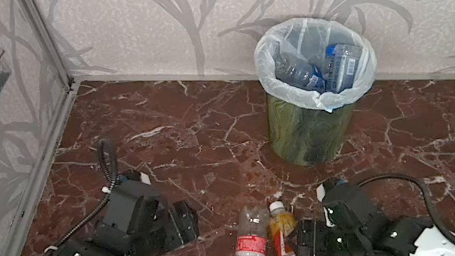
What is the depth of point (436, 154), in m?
1.083
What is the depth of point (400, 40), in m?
1.198
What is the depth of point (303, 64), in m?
1.045
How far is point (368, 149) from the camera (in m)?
1.087
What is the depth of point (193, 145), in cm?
110.1
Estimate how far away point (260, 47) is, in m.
0.936
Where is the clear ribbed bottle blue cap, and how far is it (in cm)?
(345, 58), 91.3 cm
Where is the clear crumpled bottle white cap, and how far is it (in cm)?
(290, 67), 97.8 cm
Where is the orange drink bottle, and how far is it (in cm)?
(281, 222), 89.8 cm
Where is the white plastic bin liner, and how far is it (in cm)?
(313, 33), 98.8 cm
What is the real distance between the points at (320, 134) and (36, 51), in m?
0.773
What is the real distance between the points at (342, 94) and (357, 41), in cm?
16.0
